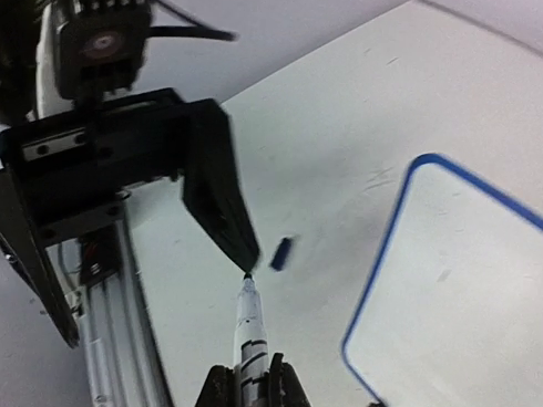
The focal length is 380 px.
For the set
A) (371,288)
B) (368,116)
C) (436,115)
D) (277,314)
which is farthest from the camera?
(368,116)

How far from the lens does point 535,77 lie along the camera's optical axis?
0.462m

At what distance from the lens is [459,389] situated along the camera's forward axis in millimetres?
217

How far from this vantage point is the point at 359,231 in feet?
1.410

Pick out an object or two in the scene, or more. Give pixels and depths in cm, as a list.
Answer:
- marker (250, 342): 10.6 cm

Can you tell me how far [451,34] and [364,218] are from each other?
1.357 ft

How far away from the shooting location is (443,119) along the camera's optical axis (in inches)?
18.93

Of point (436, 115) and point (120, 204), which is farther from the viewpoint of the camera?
point (436, 115)

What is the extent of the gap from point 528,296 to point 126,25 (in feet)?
0.740

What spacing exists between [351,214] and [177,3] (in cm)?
44.6

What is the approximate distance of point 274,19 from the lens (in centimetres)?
65.6

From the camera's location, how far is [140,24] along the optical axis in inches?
4.64

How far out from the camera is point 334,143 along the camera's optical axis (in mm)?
530

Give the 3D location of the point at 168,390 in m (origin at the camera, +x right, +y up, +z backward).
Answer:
(-0.113, -0.214, -0.387)

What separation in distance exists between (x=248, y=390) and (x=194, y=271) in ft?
1.357

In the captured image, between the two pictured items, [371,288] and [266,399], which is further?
[371,288]

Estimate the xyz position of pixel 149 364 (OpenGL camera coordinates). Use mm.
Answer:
(-142, -191, -407)

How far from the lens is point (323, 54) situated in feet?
2.228
